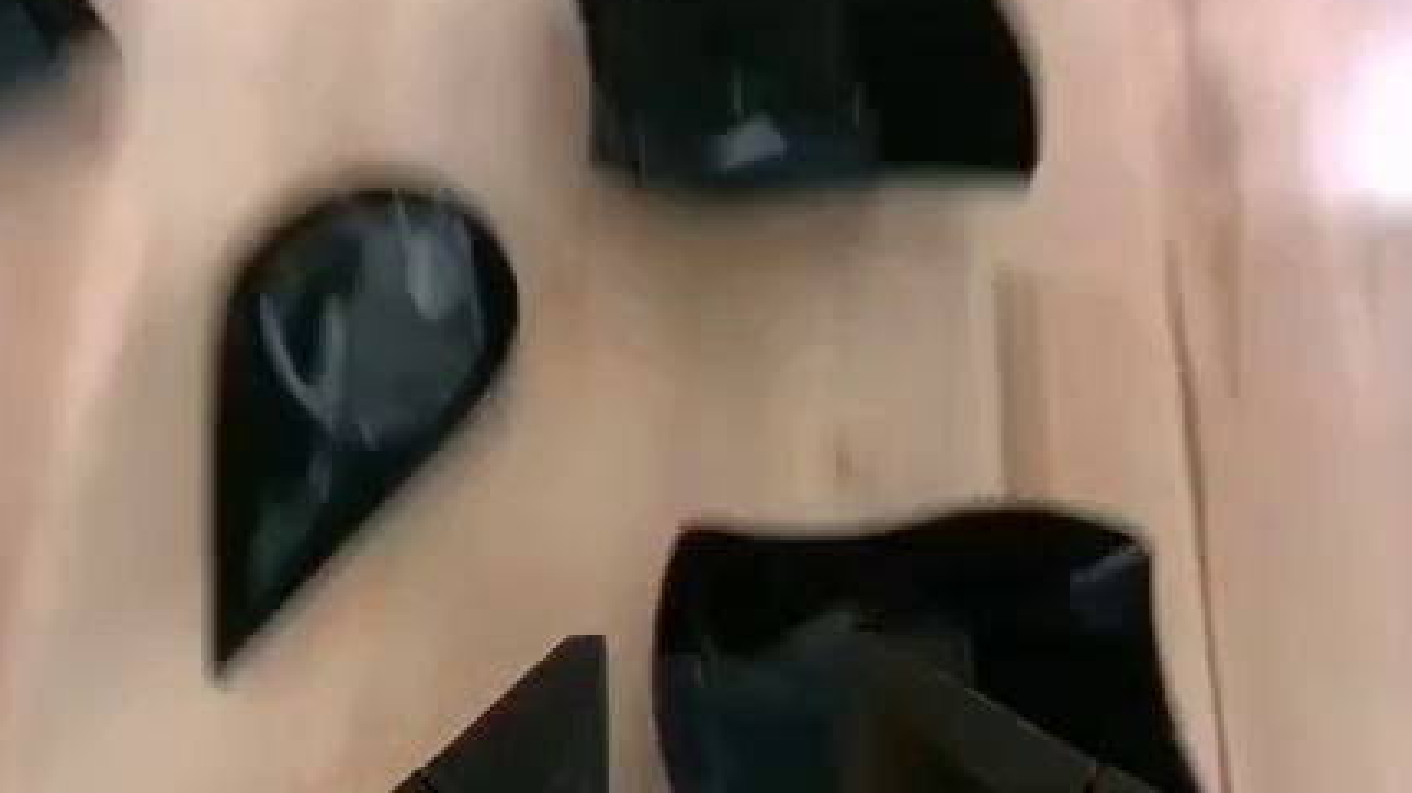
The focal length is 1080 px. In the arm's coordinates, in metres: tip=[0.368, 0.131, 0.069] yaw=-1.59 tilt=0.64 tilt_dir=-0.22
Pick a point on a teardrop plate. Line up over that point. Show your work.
Teardrop plate: at (350, 370)
Going straight down, the gripper lands at: (631, 743)
Offset right in the picture ~ -0.051 m
Offset up in the picture ~ 0.062 m
Picture right, in the arm's axes = (cos(yaw), sin(yaw)) = (cos(-1.59), sin(-1.59)) = (-0.019, -1.000)
Picture up, in the arm's axes = (-sin(yaw), cos(yaw)) = (1.000, -0.019)
Move = offset right * picture right + offset up * picture up = -0.051 * (-0.019, -1.000) + 0.062 * (1.000, -0.019) = (0.063, 0.050) m
New position = tip + move = (0.368, 0.131) + (0.063, 0.050) = (0.431, 0.181) m
Length of the move = sqrt(0.063**2 + 0.050**2) = 0.080 m
Lined up before the move (within 0.02 m)? 0.080 >= 0.02, so no
